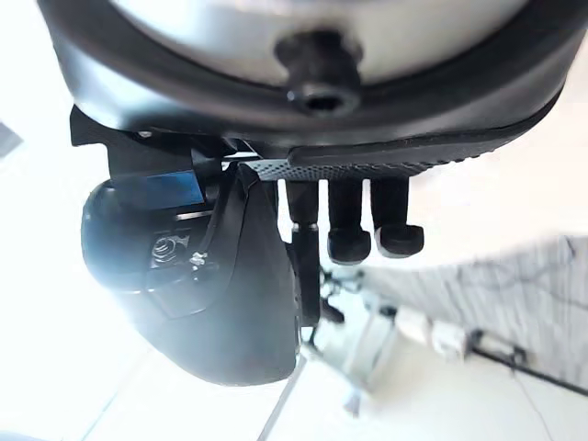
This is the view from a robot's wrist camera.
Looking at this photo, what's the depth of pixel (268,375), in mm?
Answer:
82 millimetres
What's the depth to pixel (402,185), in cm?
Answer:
12.6 centimetres
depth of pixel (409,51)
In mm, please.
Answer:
44 millimetres
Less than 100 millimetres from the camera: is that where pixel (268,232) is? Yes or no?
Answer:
yes
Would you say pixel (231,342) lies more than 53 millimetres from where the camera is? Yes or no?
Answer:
yes
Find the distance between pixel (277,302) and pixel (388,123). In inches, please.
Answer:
2.0 inches
